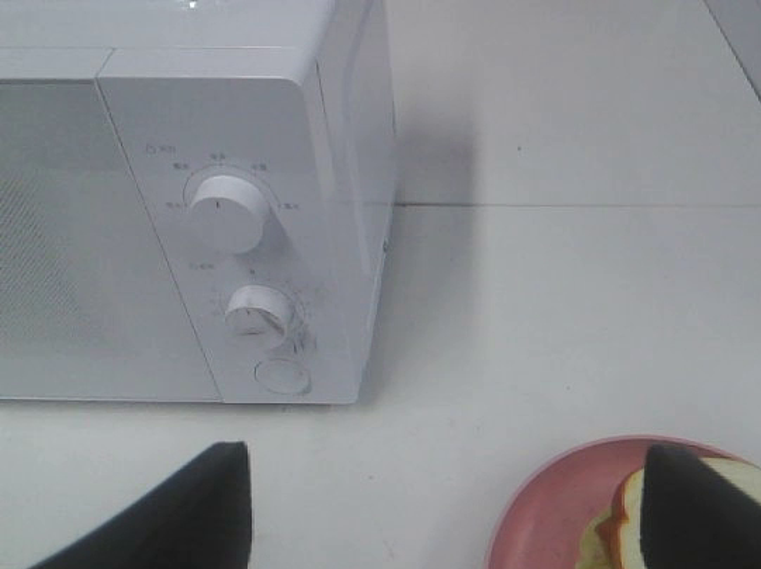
<question>From which side should air be blown at the round pink plate at pixel (532,554) to move it toward the photo's middle, left or right?</question>
<answer>right</answer>
<question>Would turning the camera right reduce the error in centring the microwave at pixel (199,165)?</question>
<answer>no</answer>
<question>Which way should the round pink plate at pixel (532,554) slide to reach the farther side edge of the photo, right or left?</question>
<answer>left</answer>
